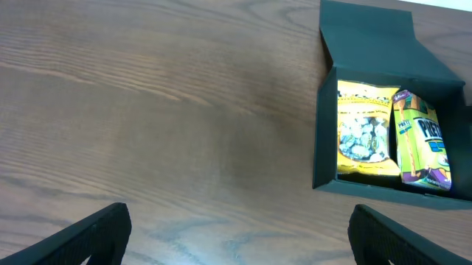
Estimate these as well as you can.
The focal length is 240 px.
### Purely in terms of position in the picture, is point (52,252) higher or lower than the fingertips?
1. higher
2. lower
2

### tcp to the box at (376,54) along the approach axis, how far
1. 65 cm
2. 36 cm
2

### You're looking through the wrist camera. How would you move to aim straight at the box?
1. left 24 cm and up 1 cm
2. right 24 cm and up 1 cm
2

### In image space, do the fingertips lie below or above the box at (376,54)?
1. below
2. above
1

